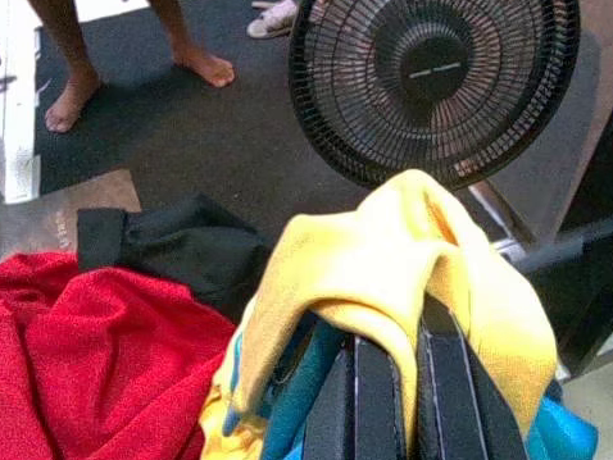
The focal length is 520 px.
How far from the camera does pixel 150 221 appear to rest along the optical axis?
0.309m

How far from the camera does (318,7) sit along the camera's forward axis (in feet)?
1.719

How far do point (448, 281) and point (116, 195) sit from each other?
3.399ft

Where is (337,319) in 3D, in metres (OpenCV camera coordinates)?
(0.005, 0.015, 0.087)

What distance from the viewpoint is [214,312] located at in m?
0.291

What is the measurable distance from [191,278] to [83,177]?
35.14 inches

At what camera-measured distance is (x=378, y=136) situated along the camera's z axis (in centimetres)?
59.8

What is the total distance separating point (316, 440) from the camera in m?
0.071

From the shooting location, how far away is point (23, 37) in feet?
4.669

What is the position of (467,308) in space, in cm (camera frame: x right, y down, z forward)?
(3.1, 1.5, 9.7)

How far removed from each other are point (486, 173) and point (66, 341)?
51.1 centimetres

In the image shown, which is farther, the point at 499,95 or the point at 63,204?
the point at 63,204

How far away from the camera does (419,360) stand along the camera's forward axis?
0.083 m

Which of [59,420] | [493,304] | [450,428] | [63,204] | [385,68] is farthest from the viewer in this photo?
[63,204]

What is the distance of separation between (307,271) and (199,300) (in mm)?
201

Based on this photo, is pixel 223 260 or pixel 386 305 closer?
pixel 386 305

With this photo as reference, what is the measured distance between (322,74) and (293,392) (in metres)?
0.500

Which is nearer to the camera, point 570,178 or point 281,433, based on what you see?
point 281,433

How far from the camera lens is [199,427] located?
256 millimetres

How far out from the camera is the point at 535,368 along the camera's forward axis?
9.4 cm

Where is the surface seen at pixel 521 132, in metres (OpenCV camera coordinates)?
(0.253, -0.114, 0.603)

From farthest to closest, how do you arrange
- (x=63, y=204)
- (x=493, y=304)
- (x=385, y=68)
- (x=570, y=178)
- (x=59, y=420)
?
(x=63, y=204)
(x=570, y=178)
(x=385, y=68)
(x=59, y=420)
(x=493, y=304)

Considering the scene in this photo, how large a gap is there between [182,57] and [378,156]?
2.716 feet
